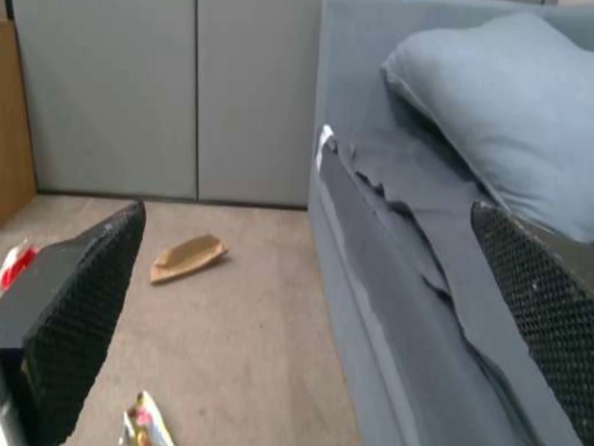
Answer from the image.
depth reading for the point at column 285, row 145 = 50.2 inches
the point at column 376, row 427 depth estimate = 20.3 inches
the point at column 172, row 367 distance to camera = 28.8 inches
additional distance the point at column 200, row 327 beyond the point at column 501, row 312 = 18.2 inches
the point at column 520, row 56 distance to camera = 28.8 inches
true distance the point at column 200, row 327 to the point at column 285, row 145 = 24.0 inches
